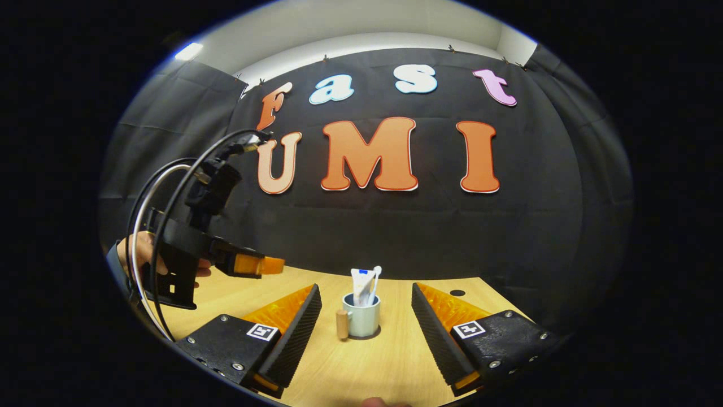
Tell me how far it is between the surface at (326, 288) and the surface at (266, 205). ~20.6 inches
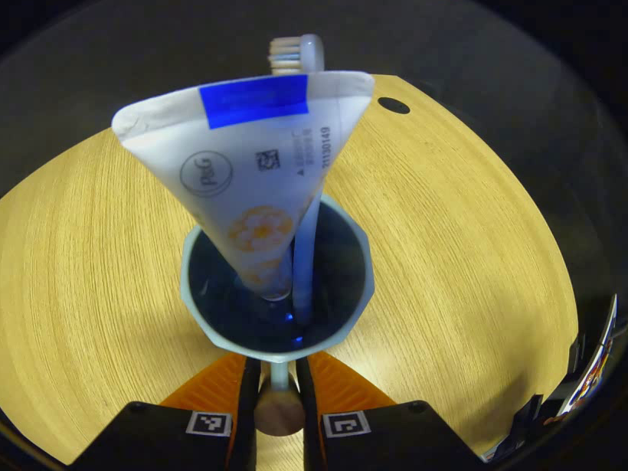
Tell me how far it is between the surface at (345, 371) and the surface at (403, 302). ~5.5 inches
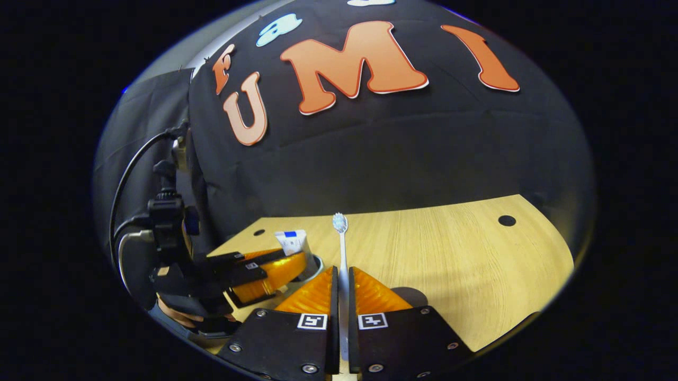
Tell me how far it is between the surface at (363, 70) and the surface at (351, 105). ~4.5 inches
